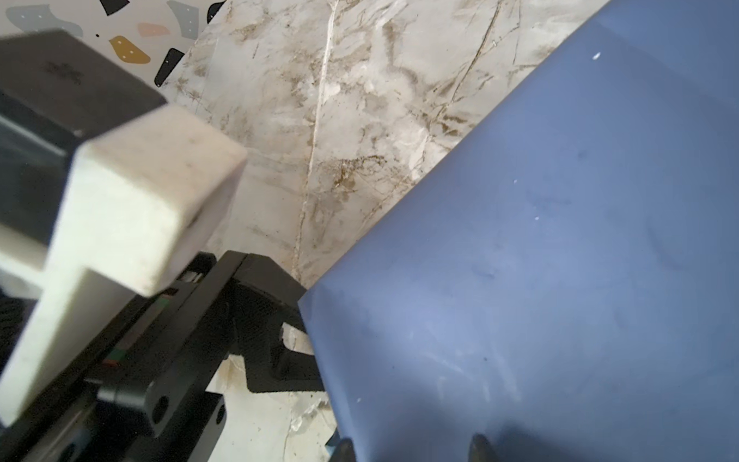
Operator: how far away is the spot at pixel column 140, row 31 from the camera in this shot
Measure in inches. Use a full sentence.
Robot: From the viewpoint of this photo, the spot at pixel column 140, row 31 is 20.0 in away.
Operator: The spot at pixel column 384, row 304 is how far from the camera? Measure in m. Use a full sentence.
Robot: The spot at pixel column 384, row 304 appears at a camera distance of 0.122 m.
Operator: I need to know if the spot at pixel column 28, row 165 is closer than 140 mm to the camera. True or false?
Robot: True.
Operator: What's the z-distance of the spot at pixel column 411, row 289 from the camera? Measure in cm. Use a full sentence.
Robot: Looking through the camera, the spot at pixel column 411, row 289 is about 11.8 cm away.
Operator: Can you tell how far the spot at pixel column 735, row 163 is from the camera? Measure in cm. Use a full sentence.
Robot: Along the camera's viewing axis, the spot at pixel column 735, row 163 is 7.9 cm out.
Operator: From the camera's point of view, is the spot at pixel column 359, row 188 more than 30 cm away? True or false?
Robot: False.
